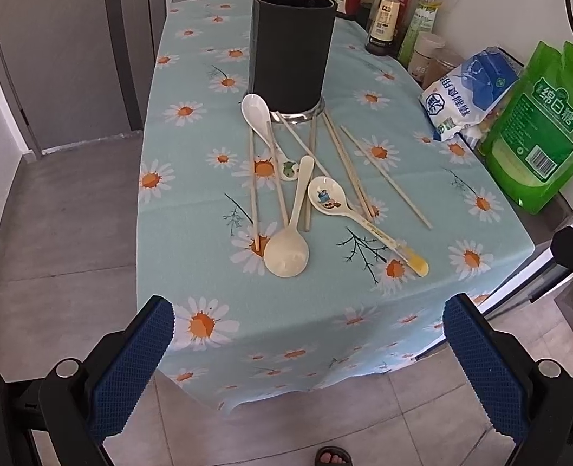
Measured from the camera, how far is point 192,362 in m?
0.31

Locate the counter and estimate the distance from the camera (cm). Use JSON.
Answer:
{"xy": [181, 190], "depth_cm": 35.8}

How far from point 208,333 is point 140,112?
1.60m

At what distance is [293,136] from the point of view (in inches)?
16.63

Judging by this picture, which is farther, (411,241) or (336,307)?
(411,241)

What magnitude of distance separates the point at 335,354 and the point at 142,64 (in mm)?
1478

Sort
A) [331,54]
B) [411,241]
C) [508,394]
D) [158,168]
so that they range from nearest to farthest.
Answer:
1. [508,394]
2. [411,241]
3. [158,168]
4. [331,54]

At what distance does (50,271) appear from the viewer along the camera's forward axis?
3.884 ft

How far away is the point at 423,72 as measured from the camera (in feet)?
1.70

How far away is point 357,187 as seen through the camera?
1.239 ft

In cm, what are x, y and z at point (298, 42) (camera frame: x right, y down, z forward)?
(1.1, -22.2, 34.7)

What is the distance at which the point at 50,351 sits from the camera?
1.00 m

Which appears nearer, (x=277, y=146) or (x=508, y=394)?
(x=508, y=394)

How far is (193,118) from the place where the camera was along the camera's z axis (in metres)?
0.43

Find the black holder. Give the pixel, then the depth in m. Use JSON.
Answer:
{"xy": [292, 52], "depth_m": 0.358}

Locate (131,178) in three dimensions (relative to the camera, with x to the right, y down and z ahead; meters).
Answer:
(-0.761, -0.251, 1.496)

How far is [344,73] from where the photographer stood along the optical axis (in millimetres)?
533

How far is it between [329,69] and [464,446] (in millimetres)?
1299

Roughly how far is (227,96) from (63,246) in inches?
48.65
